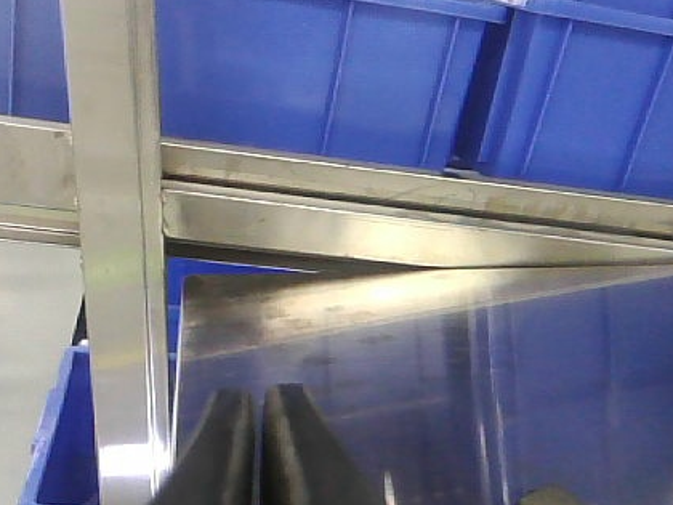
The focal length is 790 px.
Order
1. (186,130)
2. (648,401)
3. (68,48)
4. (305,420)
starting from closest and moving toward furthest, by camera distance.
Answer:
1. (305,420)
2. (648,401)
3. (68,48)
4. (186,130)

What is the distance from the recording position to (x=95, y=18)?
549mm

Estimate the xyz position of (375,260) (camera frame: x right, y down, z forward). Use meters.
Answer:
(0.032, 0.007, 0.664)

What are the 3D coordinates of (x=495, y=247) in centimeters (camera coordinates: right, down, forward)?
(13.2, -0.4, 67.7)

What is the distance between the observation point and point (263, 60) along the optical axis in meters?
0.71

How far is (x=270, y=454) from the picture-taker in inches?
3.96

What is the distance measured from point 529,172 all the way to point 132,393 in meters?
0.41

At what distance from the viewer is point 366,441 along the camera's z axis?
432 mm

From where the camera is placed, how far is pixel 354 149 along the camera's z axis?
0.75 m

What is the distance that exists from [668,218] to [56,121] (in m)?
0.56

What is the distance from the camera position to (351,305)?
1.945 ft

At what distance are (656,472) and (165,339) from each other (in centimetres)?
37.7

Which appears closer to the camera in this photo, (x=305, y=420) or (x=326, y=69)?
(x=305, y=420)

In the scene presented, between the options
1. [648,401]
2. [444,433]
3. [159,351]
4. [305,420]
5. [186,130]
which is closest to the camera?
[305,420]

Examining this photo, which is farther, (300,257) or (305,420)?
(300,257)

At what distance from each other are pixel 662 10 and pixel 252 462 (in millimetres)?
728

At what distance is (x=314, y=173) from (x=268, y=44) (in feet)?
0.44

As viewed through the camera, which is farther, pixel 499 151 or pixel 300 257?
pixel 499 151

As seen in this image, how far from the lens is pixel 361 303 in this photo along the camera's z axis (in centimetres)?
59.7

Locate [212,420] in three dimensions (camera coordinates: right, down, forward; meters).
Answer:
(-0.017, 0.023, 0.107)

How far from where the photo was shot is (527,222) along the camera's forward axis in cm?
72.7

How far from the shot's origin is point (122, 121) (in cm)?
57.8

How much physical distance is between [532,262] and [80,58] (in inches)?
15.75
